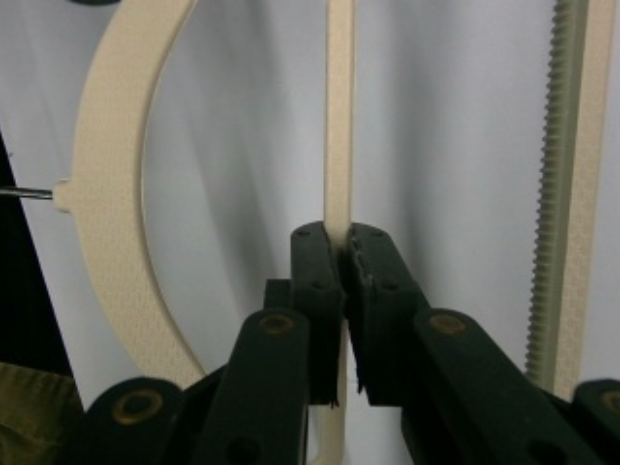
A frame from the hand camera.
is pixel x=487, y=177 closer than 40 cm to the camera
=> yes
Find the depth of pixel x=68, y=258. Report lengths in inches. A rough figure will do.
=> Its depth is about 7 in.
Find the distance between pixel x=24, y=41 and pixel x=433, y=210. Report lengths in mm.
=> Around 171 mm.
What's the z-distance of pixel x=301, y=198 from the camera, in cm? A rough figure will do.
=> Maybe 16 cm.
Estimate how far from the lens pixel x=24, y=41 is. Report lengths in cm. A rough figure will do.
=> 16 cm or so.
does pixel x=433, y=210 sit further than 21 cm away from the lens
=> no
